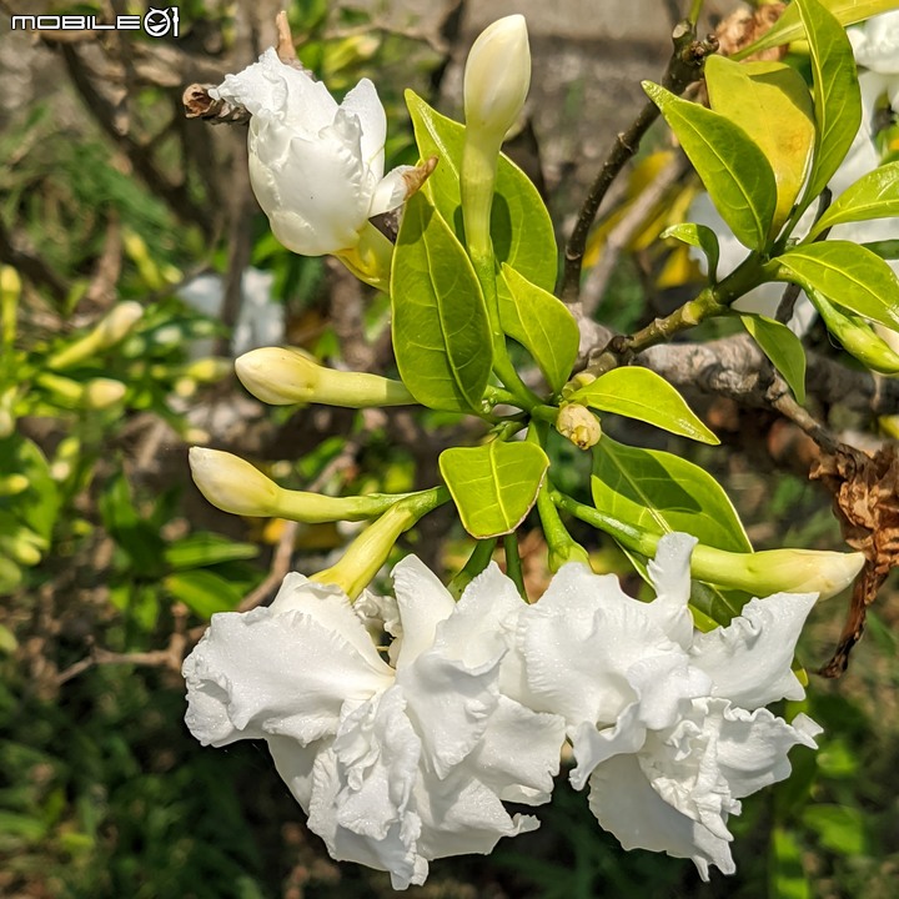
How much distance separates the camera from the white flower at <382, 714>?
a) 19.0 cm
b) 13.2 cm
a) 19.0 cm
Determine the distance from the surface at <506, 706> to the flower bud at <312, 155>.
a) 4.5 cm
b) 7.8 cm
b) 7.8 cm
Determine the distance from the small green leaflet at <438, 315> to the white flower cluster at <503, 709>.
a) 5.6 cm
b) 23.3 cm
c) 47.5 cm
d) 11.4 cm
a) 5.6 cm
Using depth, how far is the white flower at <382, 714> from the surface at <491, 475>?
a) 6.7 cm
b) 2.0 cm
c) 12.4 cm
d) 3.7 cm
d) 3.7 cm
